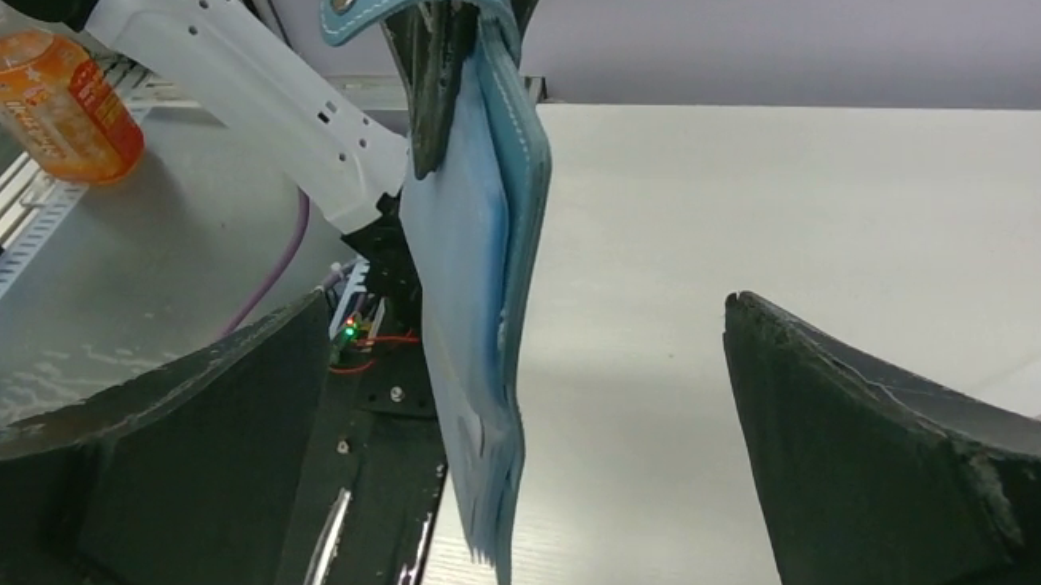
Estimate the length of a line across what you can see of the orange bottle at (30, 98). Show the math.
Real size ≈ 10.6 cm
Edge pixels: (2, 125), (83, 51)
Size in pixels = √((83 - 2)² + (125 - 51)²) = 110 px
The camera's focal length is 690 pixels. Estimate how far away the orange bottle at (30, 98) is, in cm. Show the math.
Depth = focal length · real size / size in pixels = 690 · 10.6 / 110 = 66.5 cm
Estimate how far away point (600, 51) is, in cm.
73.5
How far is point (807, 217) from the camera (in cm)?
59.4
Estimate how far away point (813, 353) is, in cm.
10.5
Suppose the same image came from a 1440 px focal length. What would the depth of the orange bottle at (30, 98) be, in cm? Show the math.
Depth = focal length · real size / size in pixels = 1440 · 10.6 / 110 = 138.8 cm
